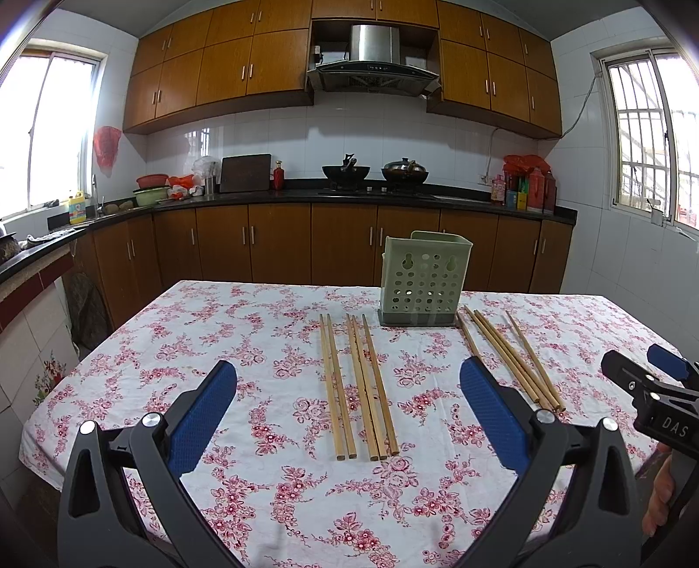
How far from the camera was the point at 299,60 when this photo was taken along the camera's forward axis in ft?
4.244

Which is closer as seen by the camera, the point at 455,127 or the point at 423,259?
the point at 423,259

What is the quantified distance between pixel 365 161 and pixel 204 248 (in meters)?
1.319

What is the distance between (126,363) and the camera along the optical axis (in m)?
0.267

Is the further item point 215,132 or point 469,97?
point 215,132

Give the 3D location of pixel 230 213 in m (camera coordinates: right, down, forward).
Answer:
(-0.715, -0.423, 1.478)

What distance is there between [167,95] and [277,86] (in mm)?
920

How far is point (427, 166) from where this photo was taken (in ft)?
6.260

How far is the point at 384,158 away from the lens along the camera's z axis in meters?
1.894

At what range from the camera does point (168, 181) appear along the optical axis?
1.765 metres

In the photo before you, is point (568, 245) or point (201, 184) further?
point (201, 184)

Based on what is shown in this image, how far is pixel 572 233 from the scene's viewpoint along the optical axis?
151.2cm

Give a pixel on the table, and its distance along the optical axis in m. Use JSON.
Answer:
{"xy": [184, 332], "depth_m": 0.360}

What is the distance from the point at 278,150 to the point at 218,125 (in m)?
0.622

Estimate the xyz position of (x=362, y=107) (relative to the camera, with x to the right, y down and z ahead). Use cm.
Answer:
(10.6, -135.6, 174.9)

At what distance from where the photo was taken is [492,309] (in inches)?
19.30

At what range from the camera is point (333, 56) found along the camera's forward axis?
157.0cm

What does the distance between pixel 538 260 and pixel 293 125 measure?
209.2cm
